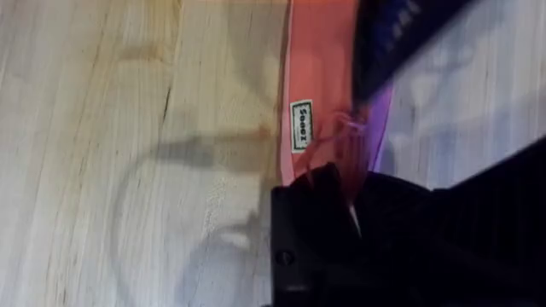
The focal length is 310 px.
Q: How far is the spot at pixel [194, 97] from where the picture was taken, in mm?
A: Approx. 262 millimetres
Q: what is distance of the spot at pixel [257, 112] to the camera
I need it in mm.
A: Approx. 263 millimetres
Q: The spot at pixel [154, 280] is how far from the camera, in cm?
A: Approx. 24.7 centimetres
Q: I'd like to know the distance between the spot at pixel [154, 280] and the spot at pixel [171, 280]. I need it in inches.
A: Approx. 0.5 inches
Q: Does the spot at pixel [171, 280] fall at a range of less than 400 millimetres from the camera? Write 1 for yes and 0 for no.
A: 1
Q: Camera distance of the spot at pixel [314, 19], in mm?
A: Approx. 195 millimetres
